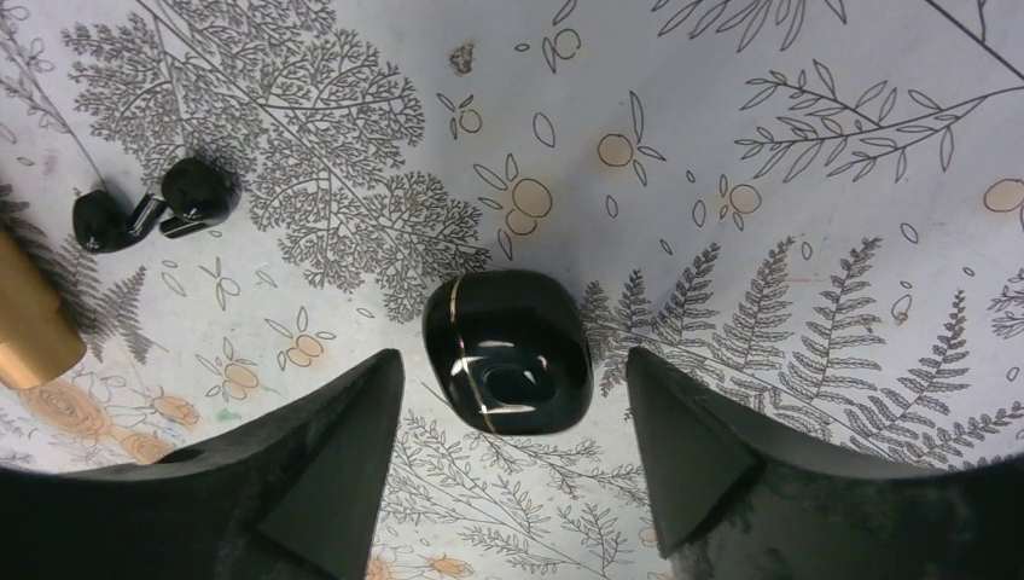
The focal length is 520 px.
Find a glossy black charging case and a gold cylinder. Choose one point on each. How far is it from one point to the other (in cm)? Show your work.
Glossy black charging case: at (502, 325), depth ≈ 13.3 cm
Gold cylinder: at (40, 341), depth ≈ 17.0 cm
Difference across the image ≈ 15.4 cm
Depth difference = 17.0 − 13.3 = 3.7 cm
Distance = √(difference across the image² + depth difference²) = √(15.4² + 3.7²) = 15.8 cm
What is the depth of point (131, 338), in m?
0.191
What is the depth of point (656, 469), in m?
0.119
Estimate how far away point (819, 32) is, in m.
0.105
